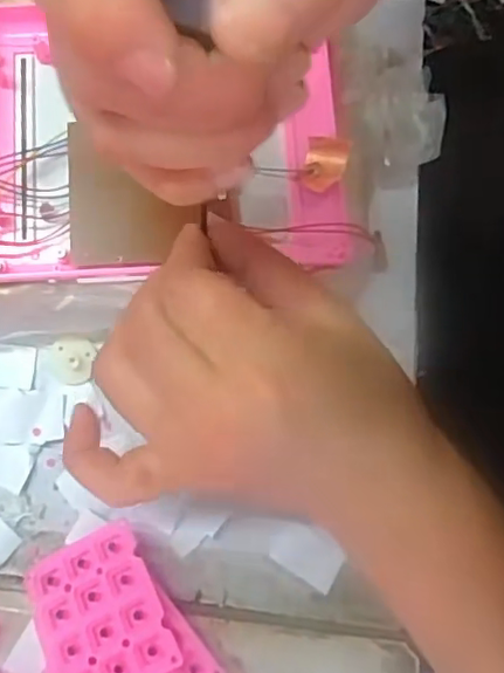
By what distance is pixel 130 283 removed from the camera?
287 millimetres

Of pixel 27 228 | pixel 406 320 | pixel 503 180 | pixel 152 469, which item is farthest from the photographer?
pixel 503 180

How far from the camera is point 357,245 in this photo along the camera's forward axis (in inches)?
11.73

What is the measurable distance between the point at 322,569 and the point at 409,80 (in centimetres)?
22.7

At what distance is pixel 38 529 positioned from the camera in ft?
1.015

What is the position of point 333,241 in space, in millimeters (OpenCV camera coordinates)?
(34, -43, 297)

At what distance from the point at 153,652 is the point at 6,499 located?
0.302 feet

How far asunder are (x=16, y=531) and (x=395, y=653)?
0.170m

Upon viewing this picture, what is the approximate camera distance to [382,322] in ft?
1.112

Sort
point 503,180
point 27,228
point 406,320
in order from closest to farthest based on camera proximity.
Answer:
point 27,228 < point 406,320 < point 503,180

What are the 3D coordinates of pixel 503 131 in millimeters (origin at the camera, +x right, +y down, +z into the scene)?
(156, -132, 433)

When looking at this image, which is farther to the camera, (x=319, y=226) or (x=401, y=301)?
(x=401, y=301)

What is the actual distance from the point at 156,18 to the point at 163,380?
13.3 centimetres

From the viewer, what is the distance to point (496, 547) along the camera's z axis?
25.7 centimetres

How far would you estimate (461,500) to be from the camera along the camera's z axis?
251 millimetres

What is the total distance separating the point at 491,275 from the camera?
17.33 inches

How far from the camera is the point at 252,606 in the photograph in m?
0.320

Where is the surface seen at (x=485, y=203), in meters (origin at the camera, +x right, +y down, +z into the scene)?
(0.145, -0.088, 0.441)

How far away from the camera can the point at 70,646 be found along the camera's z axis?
281 millimetres

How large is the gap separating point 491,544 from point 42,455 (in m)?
0.187

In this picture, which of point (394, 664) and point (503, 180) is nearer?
point (394, 664)

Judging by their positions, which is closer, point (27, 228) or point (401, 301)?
point (27, 228)

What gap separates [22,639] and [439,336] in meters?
0.288
